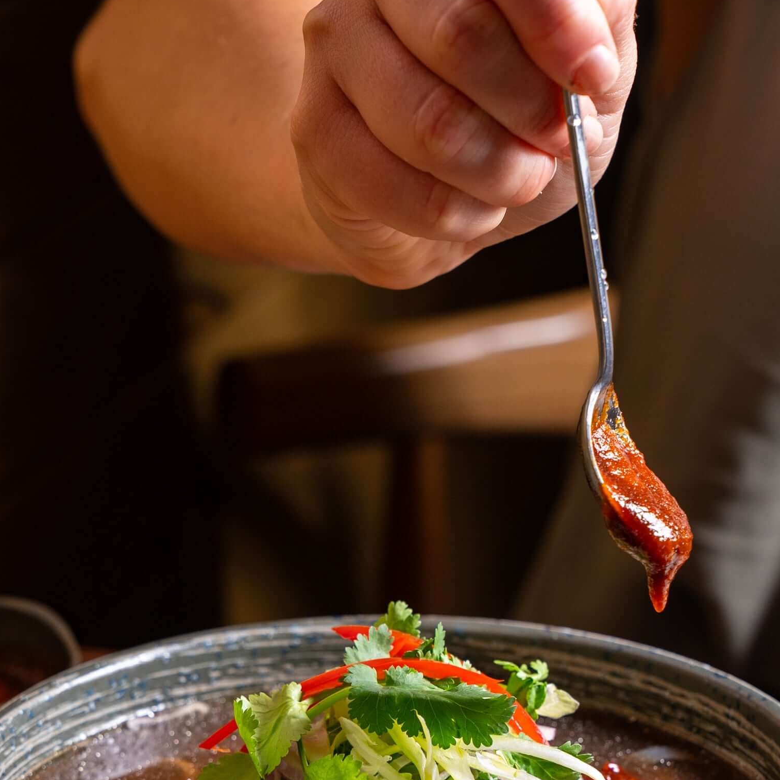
how long is the thing, the red chili slice at (421, 667)
Answer in inches. Answer in JSON.
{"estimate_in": 2.7}
Length of the straight line joining the red chili slice at (421, 667) and the metal spoon at (600, 413) in inches? Answer in JSON.
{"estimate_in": 3.5}
